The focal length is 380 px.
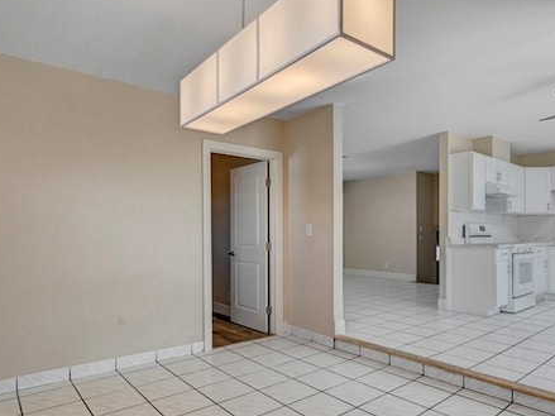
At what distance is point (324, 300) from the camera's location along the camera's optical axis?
390 cm

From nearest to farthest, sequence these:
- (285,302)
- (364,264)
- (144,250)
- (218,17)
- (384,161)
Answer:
1. (218,17)
2. (144,250)
3. (285,302)
4. (384,161)
5. (364,264)

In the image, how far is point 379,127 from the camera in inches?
193

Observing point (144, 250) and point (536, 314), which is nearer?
point (144, 250)

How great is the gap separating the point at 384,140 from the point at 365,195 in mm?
3793

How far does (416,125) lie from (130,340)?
161 inches

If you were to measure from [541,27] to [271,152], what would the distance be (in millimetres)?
2724

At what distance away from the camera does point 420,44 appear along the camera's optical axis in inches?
108

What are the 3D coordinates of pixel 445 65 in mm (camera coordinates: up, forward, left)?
(1149, 3069, -1365)

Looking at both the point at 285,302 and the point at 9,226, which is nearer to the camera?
the point at 9,226

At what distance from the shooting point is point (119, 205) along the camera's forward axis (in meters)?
3.47

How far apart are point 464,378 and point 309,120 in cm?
291

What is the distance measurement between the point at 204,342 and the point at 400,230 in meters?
5.85

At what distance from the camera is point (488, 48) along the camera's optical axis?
2.78 metres

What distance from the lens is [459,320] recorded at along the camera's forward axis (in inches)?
171

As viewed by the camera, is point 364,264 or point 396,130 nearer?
point 396,130

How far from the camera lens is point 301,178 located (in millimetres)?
4313

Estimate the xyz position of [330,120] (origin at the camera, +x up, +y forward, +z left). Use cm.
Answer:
(90, 401, -56)

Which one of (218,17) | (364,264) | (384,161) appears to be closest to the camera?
(218,17)

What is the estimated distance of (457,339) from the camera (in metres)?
3.56

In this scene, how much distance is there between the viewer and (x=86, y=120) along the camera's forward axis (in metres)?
3.37

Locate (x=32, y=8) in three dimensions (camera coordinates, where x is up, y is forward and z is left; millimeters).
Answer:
(1188, 2481, 1457)

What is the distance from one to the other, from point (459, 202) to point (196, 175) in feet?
11.5
